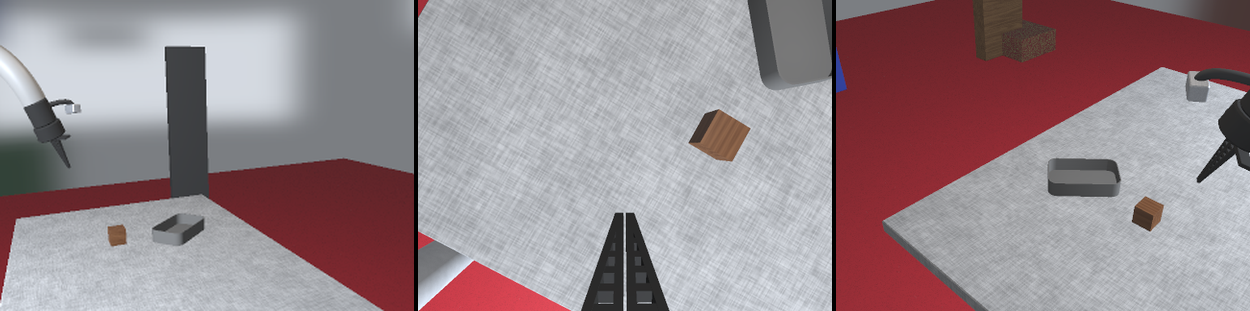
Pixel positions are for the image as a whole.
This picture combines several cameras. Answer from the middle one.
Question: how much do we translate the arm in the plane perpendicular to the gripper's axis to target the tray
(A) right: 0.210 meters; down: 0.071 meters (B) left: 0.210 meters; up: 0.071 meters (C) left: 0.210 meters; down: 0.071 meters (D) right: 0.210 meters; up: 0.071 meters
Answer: (D) right: 0.210 meters; up: 0.071 meters

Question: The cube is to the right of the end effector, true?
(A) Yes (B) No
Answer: (A) Yes

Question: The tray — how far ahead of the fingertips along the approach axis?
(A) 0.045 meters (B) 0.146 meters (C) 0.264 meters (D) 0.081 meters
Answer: (C) 0.264 meters

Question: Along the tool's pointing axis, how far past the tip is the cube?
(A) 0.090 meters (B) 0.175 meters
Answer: (B) 0.175 meters

